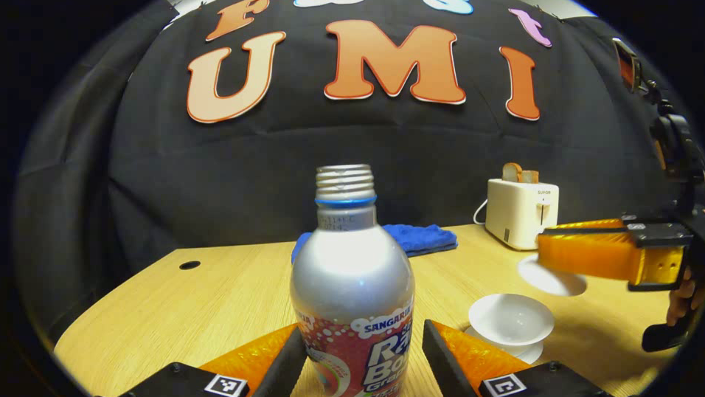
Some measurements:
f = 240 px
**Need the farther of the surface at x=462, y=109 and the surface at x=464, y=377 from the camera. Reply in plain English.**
Comparing the surface at x=464, y=377 and the surface at x=462, y=109, the more distant object is the surface at x=462, y=109.

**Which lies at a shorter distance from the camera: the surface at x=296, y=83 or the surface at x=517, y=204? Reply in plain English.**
Weighing the surface at x=296, y=83 against the surface at x=517, y=204 for camera distance, the nearer is the surface at x=517, y=204.

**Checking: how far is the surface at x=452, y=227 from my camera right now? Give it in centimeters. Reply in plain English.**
The distance between the lens and the surface at x=452, y=227 is 62.6 centimetres.

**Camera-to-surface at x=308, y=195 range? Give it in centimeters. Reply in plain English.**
The surface at x=308, y=195 is at a depth of 56.4 centimetres.

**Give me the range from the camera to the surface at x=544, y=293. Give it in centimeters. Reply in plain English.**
Relative to the camera, the surface at x=544, y=293 sits at a depth of 23.2 centimetres.

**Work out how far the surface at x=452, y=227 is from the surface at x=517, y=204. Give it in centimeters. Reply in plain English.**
The segment joining the surface at x=452, y=227 and the surface at x=517, y=204 has a length of 24.7 centimetres.

